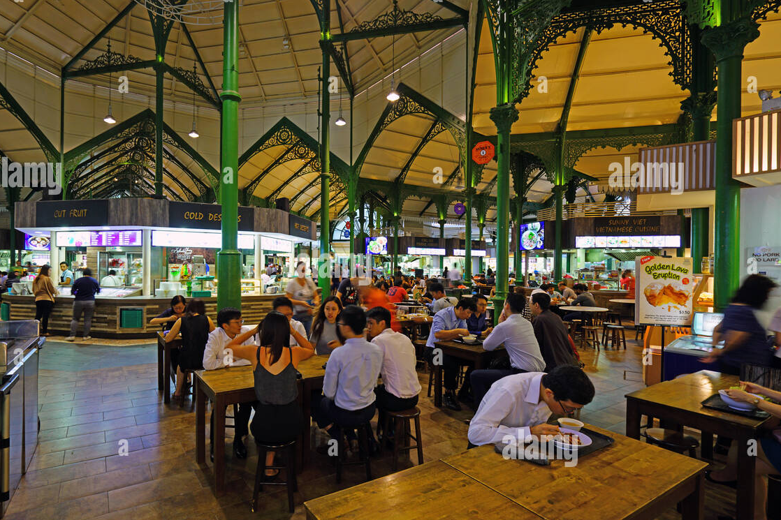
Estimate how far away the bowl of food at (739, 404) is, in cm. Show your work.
Opposite edges: (718, 391), (755, 409)
Real span ≈ 26.8 cm
Apparent span = √((755 − 718)² + (409 − 391)²) = 41 px
Focal length ≈ 400 px
Distance = focal length × real span ÷ apparent span = 400 × 26.8 ÷ 41 = 261.5 cm
